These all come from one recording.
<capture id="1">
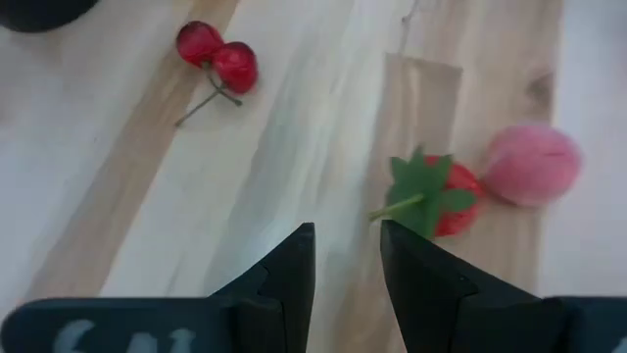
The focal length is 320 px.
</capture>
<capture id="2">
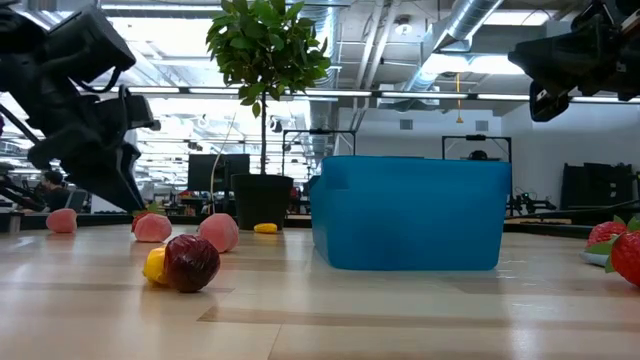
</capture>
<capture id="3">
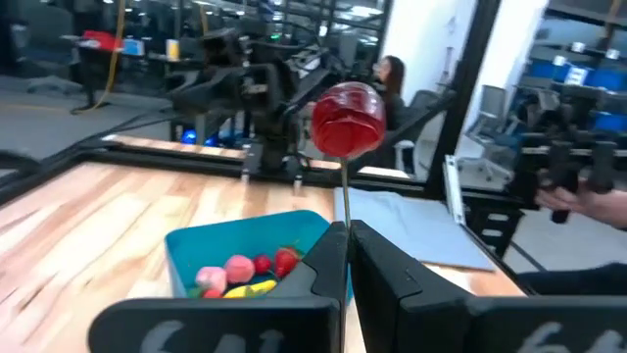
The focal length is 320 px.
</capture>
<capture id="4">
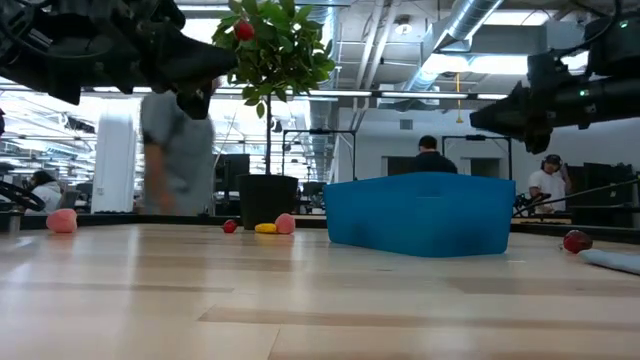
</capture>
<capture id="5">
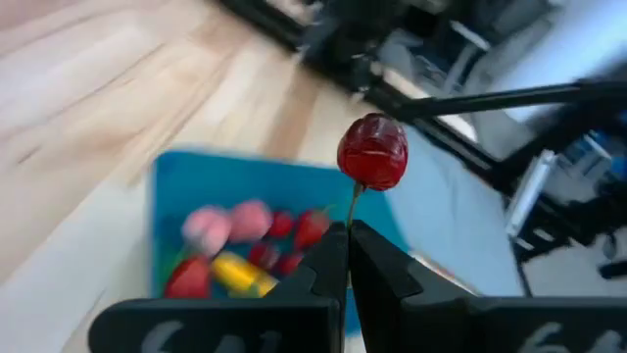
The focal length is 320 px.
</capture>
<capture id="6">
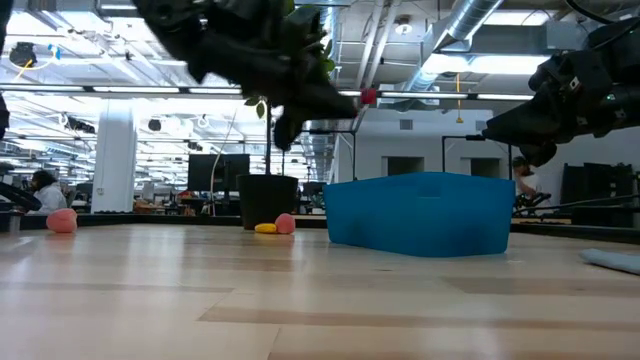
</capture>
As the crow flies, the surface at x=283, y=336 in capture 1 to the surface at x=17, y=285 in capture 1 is 0.164 m.
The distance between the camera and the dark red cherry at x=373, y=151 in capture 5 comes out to 0.102 m.
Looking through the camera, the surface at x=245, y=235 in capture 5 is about 0.241 m away.
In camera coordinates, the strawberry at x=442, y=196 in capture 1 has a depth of 0.121 m.
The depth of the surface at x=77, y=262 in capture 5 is 0.191 m.
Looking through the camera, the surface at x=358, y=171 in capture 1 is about 0.151 m away.
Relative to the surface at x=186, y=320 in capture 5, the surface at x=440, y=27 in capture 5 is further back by 0.249 m.
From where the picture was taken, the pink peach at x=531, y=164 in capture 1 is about 0.129 m away.
